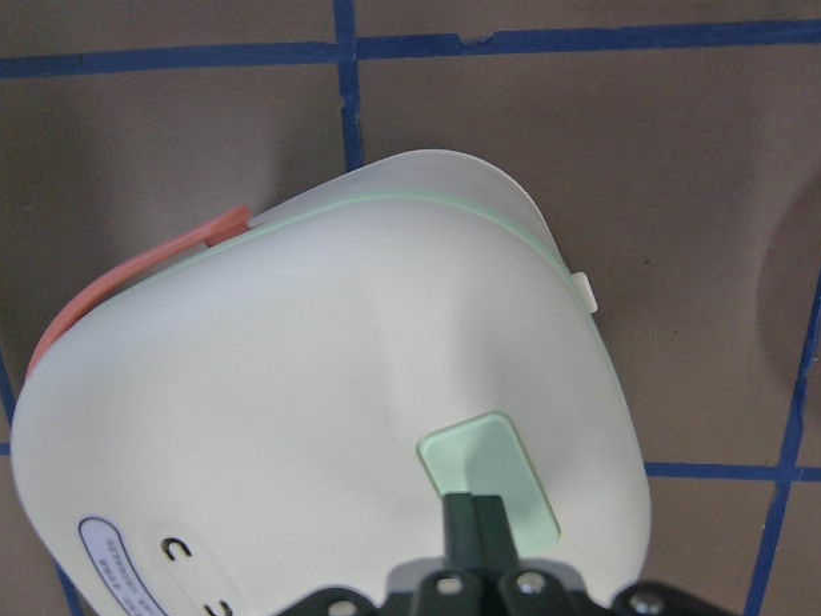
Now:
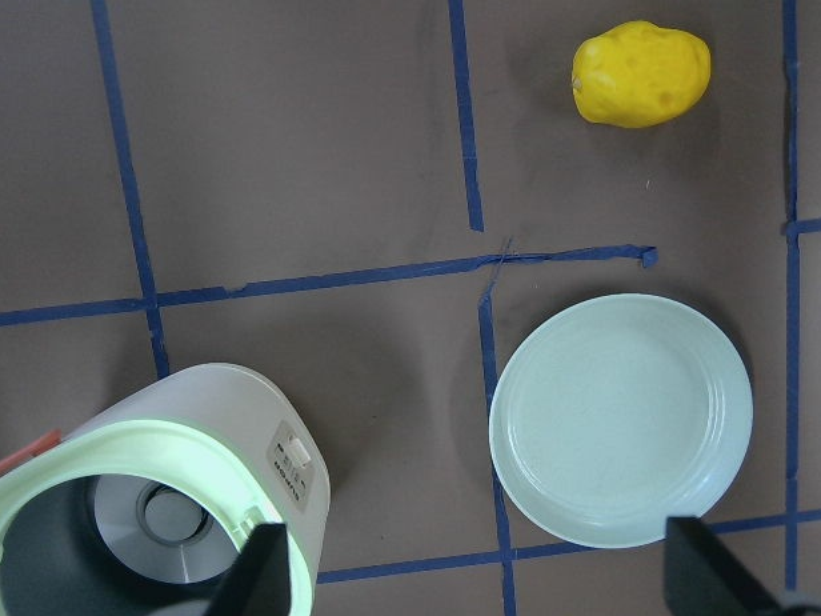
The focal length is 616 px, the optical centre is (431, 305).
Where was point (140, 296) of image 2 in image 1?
[332, 40]
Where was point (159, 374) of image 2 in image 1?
[348, 162]
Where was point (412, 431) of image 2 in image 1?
[699, 289]
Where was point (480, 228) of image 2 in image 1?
out of view
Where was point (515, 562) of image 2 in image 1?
[795, 483]
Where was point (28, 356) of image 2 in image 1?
[169, 120]
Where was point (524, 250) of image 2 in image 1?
out of view
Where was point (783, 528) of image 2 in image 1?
out of view
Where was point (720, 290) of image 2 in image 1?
out of view
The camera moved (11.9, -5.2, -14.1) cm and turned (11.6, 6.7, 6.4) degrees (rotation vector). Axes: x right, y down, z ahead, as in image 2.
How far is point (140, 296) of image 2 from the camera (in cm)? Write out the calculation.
Match in image 1: (332, 40)
Lens distortion: small
Without the rotation = (332, 40) rotated by (-11.6, -6.7, -6.4) degrees = (243, 188)
Shift in y = 188 − 296 = -108 px
Pixels from centre = 188 − 305 = -117 px
Depth = (focal length × move down − pixels from centre × move ahead) ÷ shift = (616 × (-5.2) − (-117) × (-14.1)) ÷ (-108) = (-3203.2 − 1649.7) ÷ (-108) = -4852.9 ÷ (-108) = 44.9 cm
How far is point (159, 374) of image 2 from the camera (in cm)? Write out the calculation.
Match in image 1: (348, 162)
Lens distortion: small
Without the rotation = (348, 162) rotated by (-11.6, -6.7, -6.4) degrees = (267, 301)
Shift in x = 267 − 159 = 108 px
Pixels from centre = 267 − 431 = -164 px
Depth = (focal length × move right − pixels from centre × move ahead) ÷ shift = (616 × 11.9 − (-164) × (-14.1)) ÷ 108 = (7330.4 − 2312.4) ÷ 108 = 5018 ÷ 108 = 46.5 cm
